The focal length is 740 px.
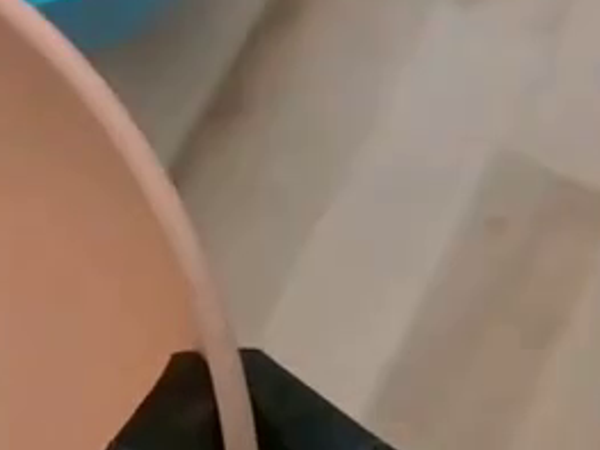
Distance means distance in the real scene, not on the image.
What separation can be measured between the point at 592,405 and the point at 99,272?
0.21m

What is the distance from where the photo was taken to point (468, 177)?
0.969ft

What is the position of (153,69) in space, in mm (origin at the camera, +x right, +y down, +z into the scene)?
(-50, -53, 250)

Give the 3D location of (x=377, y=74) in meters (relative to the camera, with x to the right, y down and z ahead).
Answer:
(0.029, -0.059, 0.306)

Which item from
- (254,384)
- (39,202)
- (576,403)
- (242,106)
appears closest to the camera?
(254,384)

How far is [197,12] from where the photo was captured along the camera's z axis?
0.836ft

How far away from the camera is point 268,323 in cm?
27.4

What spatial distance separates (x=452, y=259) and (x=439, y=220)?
0.01 m

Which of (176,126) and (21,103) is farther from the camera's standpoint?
(176,126)

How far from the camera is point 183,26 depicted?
0.832 ft

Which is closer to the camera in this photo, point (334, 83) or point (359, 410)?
point (359, 410)

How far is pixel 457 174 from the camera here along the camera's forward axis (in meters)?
0.29

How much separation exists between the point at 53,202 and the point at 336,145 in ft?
0.64

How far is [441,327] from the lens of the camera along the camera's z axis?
27.8 centimetres

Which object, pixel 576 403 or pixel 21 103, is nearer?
pixel 21 103

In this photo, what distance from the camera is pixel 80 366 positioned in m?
0.12

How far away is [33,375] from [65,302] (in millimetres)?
15

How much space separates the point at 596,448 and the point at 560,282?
2.29 inches

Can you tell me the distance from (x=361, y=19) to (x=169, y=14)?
0.09 meters

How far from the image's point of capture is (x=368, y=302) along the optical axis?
0.28m

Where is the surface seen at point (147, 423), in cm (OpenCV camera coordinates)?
(-1.6, 2.1, 7.5)

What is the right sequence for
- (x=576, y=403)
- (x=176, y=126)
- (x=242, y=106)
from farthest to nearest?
(x=242, y=106)
(x=576, y=403)
(x=176, y=126)

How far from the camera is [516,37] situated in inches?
12.34
